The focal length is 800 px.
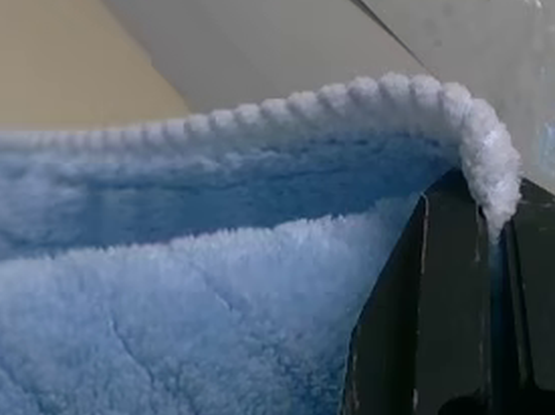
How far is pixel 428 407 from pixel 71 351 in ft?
0.232

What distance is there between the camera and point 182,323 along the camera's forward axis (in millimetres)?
131

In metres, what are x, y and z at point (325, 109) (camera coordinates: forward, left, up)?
(0.133, -0.008, 0.016)

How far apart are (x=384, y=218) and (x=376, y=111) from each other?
0.059ft

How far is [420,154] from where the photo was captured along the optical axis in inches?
5.08

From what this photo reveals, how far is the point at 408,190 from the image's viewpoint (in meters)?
0.135

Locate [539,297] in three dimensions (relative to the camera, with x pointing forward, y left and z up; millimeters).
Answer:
(92, -31, -11)

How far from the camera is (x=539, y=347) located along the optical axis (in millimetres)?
85

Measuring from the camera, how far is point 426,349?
8.6 centimetres

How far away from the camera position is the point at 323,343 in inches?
4.93

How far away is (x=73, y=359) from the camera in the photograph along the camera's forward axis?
133 mm

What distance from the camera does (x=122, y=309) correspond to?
0.135 metres

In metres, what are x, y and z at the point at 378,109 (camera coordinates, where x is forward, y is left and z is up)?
(0.128, -0.016, 0.016)

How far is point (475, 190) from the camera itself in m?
0.111

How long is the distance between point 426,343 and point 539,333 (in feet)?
0.042
